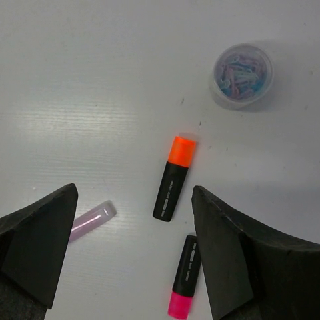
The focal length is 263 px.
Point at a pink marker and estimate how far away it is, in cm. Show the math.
Position in the image: (184, 285)
Edge pixels: (176, 274), (196, 280)
Apparent size = √((196 − 176)² + (280 − 274)²) = 21 px
True size ≈ 2.6 cm
Depth = focal length × true size ÷ apparent size = 263 × 2.6 ÷ 21 = 32.6 cm
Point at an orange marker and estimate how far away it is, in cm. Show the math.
Position in the image: (173, 178)
Edge pixels: (162, 220), (186, 138)
Apparent size = √((186 − 162)² + (220 − 138)²) = 85 px
True size ≈ 10.5 cm
Depth = focal length × true size ÷ apparent size = 263 × 10.5 ÷ 85 = 32.5 cm
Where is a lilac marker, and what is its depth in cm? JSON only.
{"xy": [92, 221], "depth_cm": 35.1}
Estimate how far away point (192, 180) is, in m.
0.327
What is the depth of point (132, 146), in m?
0.337
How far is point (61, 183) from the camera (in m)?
0.357
